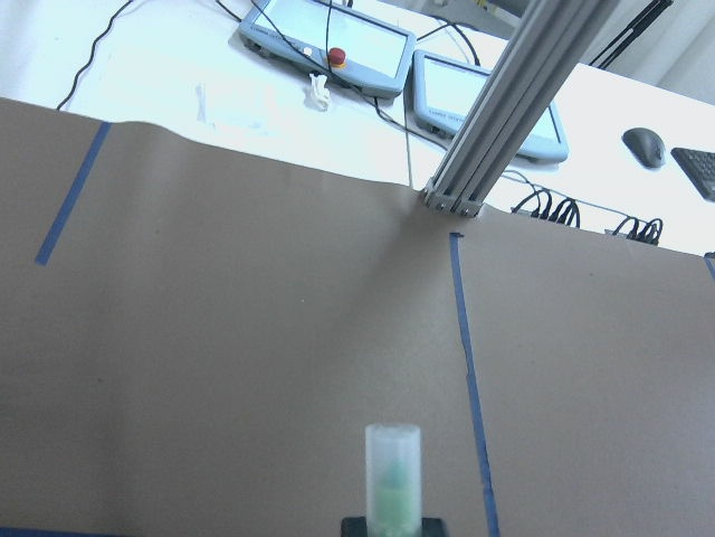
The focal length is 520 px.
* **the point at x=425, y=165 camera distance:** 848 mm
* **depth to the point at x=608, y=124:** 1117 mm
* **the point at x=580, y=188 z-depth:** 941 mm
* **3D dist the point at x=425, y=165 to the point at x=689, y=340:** 448 mm
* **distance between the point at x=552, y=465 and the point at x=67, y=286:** 452 mm
